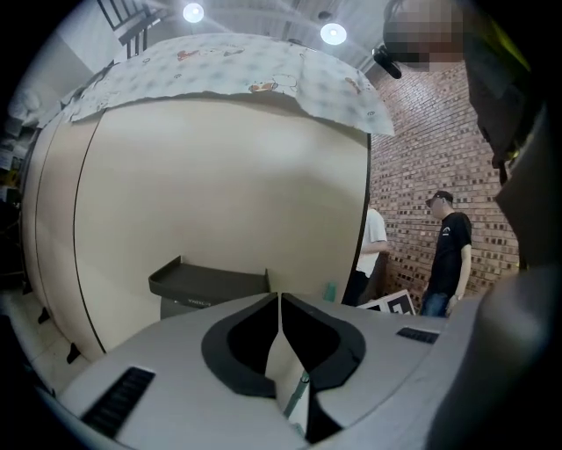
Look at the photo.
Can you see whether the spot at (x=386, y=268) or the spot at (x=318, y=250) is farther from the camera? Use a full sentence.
Comparing the spot at (x=318, y=250) and the spot at (x=386, y=268), the more distant object is the spot at (x=386, y=268).
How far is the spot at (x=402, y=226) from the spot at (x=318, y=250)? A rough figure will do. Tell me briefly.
The spot at (x=402, y=226) and the spot at (x=318, y=250) are 1789mm apart.
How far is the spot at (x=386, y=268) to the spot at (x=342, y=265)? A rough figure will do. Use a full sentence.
As the crow flies, the spot at (x=386, y=268) to the spot at (x=342, y=265) is 1791mm.
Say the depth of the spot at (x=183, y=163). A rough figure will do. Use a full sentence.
The distance from the camera to the spot at (x=183, y=163) is 218mm.
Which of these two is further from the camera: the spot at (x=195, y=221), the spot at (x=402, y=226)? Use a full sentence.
Comparing the spot at (x=195, y=221) with the spot at (x=402, y=226), the object at greater depth is the spot at (x=402, y=226).
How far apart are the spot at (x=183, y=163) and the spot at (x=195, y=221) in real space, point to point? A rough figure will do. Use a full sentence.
The vector from the spot at (x=183, y=163) to the spot at (x=195, y=221) has a length of 125mm.
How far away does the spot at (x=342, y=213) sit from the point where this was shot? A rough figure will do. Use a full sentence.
The photo places the spot at (x=342, y=213) at a depth of 293mm.
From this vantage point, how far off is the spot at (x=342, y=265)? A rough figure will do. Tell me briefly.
The camera is separated from the spot at (x=342, y=265) by 301mm.
